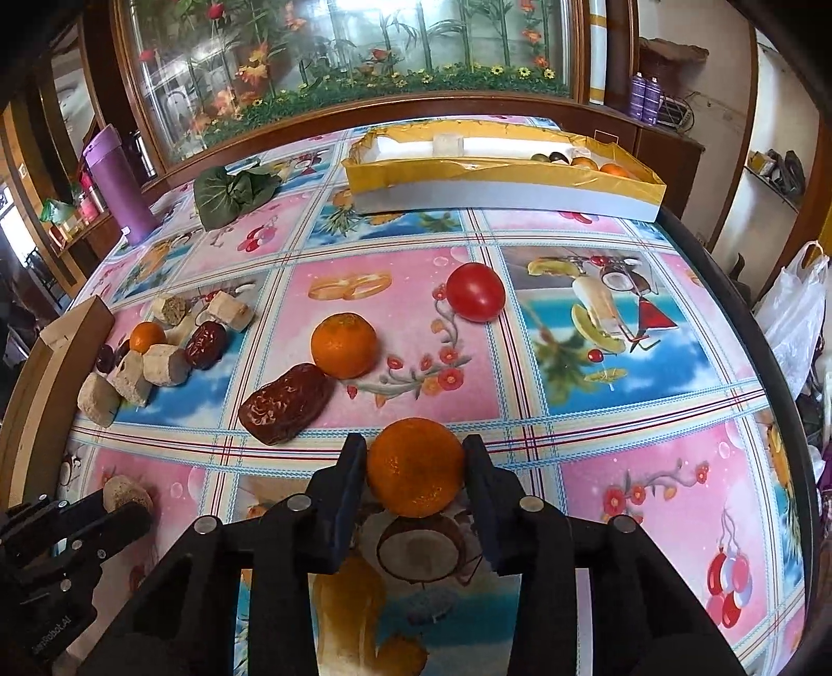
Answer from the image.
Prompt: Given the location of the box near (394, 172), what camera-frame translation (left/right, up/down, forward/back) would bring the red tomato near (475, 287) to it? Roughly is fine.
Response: 45 mm left / 106 mm up / 58 mm forward

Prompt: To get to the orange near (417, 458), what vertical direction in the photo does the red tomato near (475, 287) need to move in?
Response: down

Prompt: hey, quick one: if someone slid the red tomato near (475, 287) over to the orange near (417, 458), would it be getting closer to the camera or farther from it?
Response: closer

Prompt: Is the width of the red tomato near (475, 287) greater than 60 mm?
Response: no

